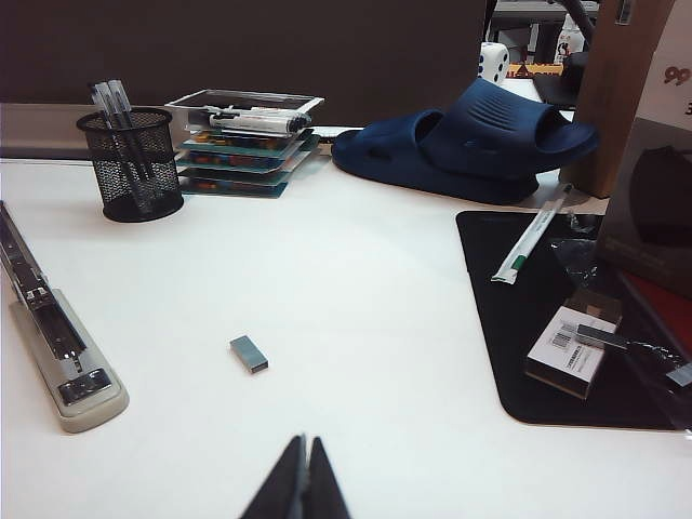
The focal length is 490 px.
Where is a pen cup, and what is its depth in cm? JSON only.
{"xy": [133, 161], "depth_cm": 49.3}
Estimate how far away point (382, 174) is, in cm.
60.3
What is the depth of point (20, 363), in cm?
33.0
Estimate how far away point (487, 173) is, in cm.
54.0
